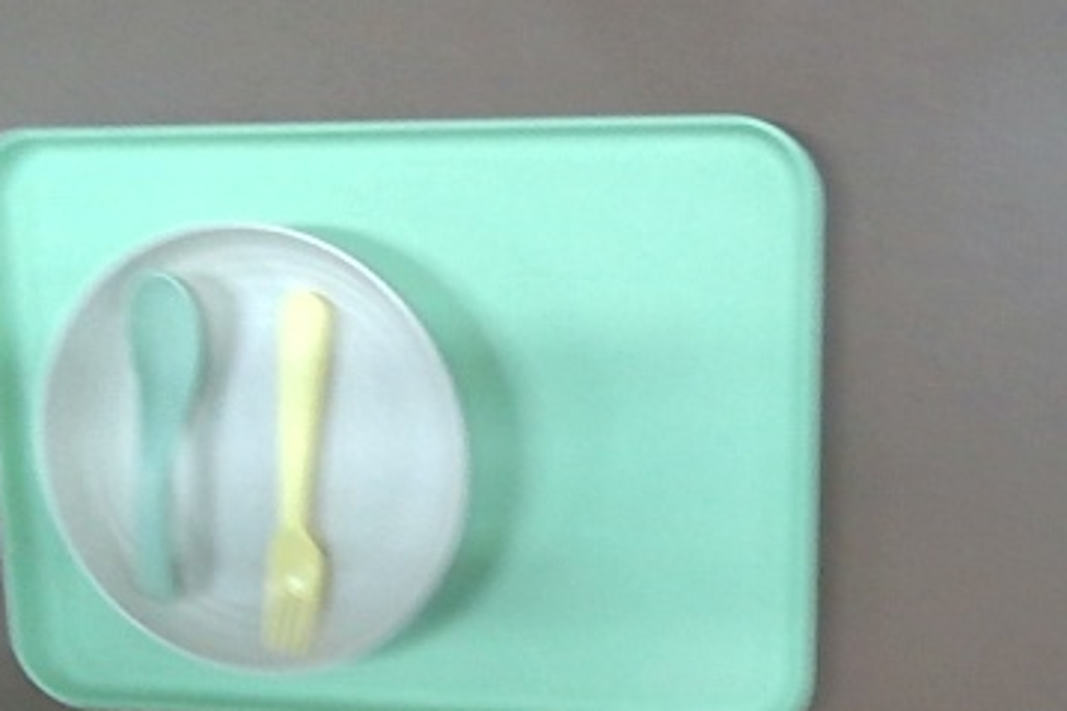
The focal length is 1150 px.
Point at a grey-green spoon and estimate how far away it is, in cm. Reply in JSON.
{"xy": [164, 313], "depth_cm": 49.5}
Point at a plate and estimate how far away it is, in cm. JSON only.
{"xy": [396, 468], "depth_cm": 50.6}
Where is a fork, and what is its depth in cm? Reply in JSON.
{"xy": [295, 560], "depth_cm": 51.2}
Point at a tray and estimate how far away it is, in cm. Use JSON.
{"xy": [613, 275], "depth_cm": 48.0}
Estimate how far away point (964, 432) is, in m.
0.47
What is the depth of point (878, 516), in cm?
48.5
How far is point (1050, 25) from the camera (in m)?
0.44
